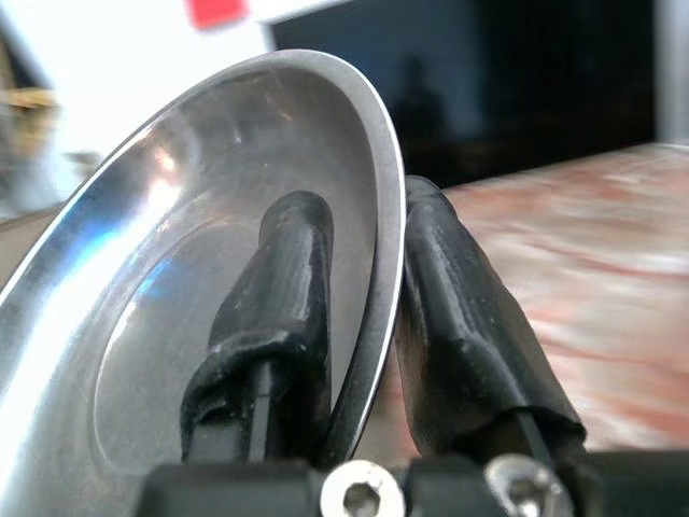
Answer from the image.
Please tell me the depth of the surface at (205,102) as seen from the camera. No need to be exact. 169 millimeters.
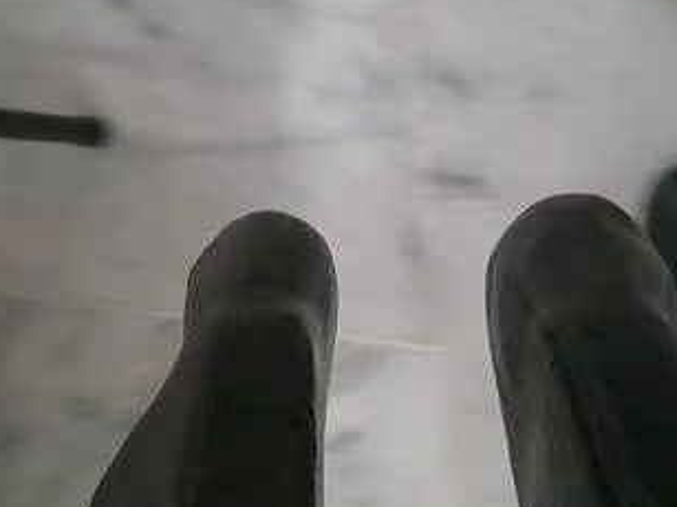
Please tell me the depth of the surface at (459,69) as seen from the camera. No need to be exact. 608 millimeters.
